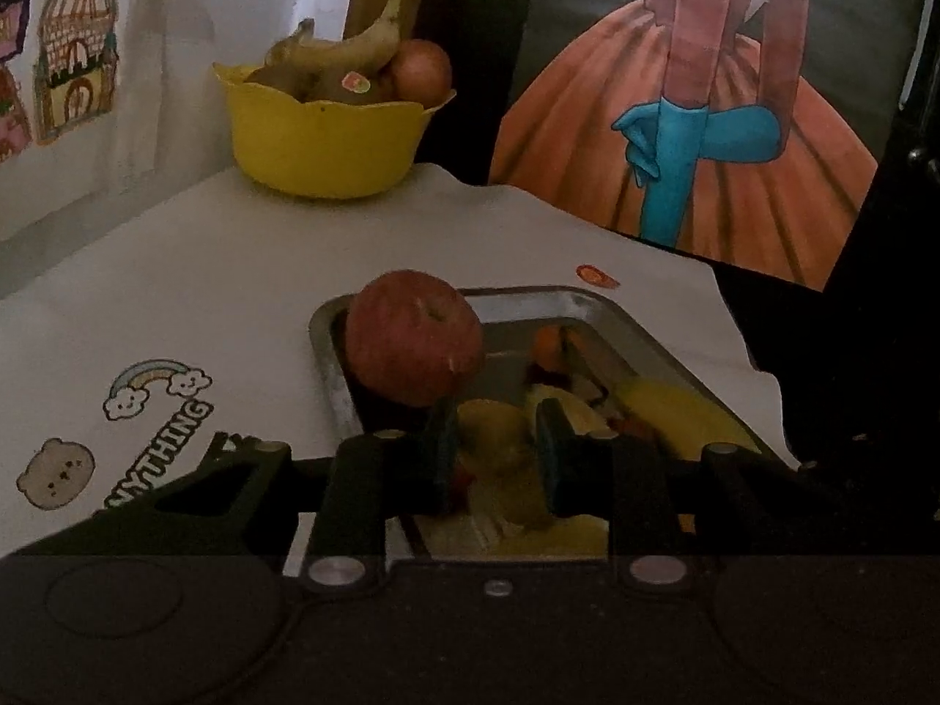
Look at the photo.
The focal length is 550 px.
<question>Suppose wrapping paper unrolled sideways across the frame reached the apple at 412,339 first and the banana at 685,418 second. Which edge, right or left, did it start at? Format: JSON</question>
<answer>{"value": "left"}</answer>
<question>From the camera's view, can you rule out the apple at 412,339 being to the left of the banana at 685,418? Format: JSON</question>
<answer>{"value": "no"}</answer>
